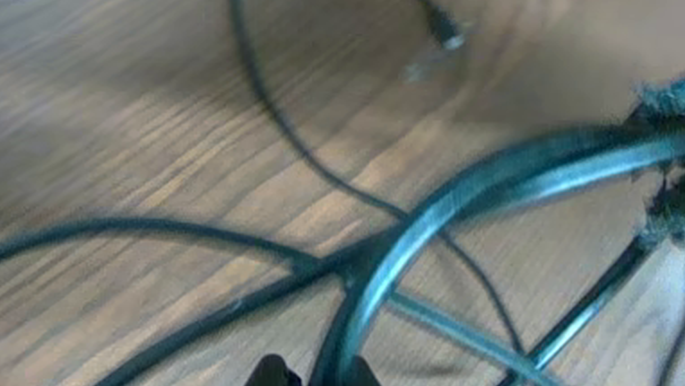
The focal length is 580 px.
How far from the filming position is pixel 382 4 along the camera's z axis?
0.392 m

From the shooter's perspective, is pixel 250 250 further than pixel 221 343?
Yes

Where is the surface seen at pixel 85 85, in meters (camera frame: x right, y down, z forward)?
(-0.132, -0.055, 0.291)

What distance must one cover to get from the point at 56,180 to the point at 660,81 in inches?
17.69

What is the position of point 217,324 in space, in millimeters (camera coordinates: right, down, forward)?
(-59, 62, 273)

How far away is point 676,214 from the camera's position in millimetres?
102

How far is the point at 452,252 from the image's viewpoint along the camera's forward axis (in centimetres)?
33.8

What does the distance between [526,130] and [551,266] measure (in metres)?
0.094

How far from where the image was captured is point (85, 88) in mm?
290

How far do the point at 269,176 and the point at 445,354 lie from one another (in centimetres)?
13.3

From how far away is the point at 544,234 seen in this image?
0.369m

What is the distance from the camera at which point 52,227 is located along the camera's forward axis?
0.260m

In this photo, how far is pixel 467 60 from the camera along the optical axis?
402mm

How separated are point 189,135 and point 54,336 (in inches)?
4.61

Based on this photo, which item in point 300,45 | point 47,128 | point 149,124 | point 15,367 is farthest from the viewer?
point 300,45

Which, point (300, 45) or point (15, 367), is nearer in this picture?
point (15, 367)

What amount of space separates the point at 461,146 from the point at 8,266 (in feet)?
0.854

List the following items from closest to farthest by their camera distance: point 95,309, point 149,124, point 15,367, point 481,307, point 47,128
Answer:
point 15,367
point 95,309
point 47,128
point 149,124
point 481,307

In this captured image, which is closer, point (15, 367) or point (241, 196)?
point (15, 367)

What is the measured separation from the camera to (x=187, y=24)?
32.8 centimetres

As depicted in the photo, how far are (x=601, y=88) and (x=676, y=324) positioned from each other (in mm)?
175

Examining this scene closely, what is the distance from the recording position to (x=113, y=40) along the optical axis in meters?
0.307

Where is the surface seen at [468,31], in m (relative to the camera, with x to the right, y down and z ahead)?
(0.089, -0.114, 0.413)
